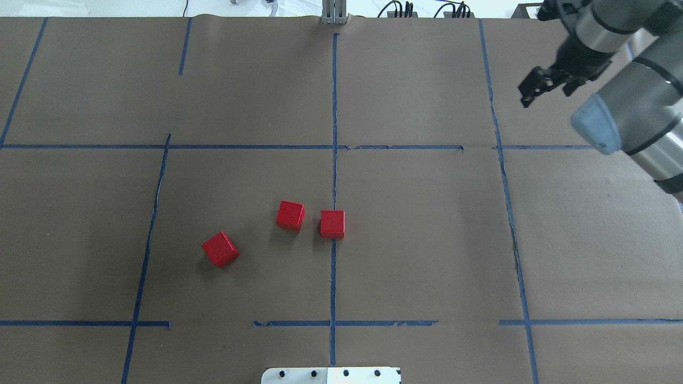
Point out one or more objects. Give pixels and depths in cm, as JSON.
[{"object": "aluminium profile post", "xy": [334, 12], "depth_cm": 99.2}]
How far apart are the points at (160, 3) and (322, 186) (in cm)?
86.9
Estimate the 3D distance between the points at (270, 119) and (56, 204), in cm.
51.7
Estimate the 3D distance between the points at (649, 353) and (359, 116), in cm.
78.8
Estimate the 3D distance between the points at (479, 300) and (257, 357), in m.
0.464
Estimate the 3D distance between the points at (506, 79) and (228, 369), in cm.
94.2
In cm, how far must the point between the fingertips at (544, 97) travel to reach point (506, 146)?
18.6
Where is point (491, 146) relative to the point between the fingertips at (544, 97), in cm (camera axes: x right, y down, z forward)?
-3.5, 7.4, 17.1
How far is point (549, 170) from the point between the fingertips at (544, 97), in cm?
22.5
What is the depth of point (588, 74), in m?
0.603
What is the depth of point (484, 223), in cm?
83.3
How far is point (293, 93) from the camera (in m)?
0.948
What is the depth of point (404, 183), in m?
0.863
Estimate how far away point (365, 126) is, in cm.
92.1
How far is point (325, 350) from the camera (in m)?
0.737
